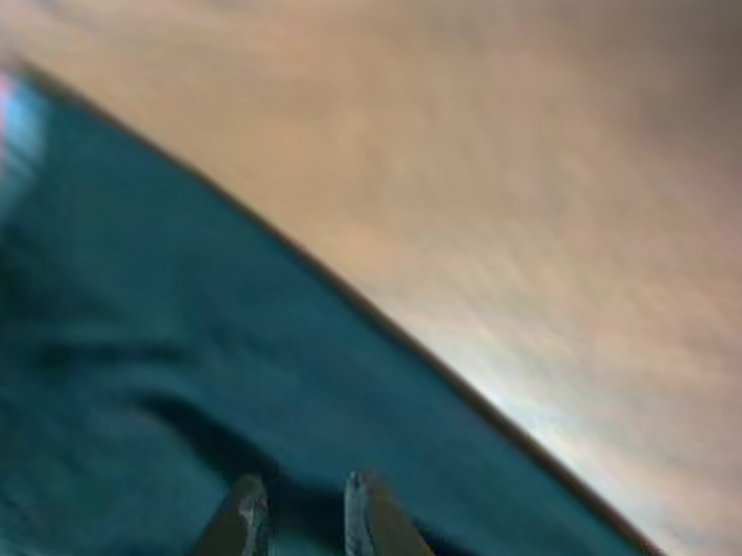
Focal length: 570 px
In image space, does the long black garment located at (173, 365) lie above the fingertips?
Yes.

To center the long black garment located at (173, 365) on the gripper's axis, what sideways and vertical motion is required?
6.7 cm to the left / 7.6 cm down.

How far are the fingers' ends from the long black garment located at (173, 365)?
20.6 cm.

